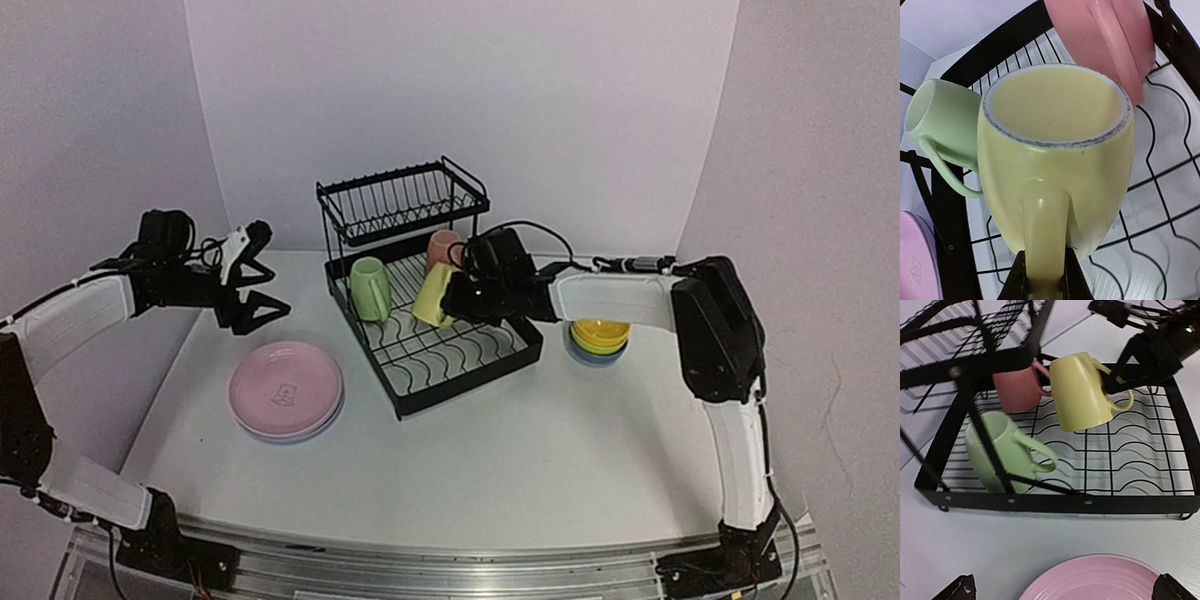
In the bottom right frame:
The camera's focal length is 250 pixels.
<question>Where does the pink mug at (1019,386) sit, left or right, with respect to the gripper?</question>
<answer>Left.</answer>
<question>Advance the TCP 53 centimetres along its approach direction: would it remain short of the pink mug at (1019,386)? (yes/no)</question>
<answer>No.</answer>
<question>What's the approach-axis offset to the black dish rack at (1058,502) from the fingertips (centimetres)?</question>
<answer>Approx. 18.9 centimetres.</answer>
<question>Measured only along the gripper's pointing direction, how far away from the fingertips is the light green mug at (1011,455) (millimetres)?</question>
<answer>Approx. 206 millimetres.</answer>
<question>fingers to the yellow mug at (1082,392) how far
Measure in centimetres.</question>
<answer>Approx. 26.7 centimetres.</answer>
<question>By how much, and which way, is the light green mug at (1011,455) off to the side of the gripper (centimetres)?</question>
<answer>Left by 6.3 centimetres.</answer>
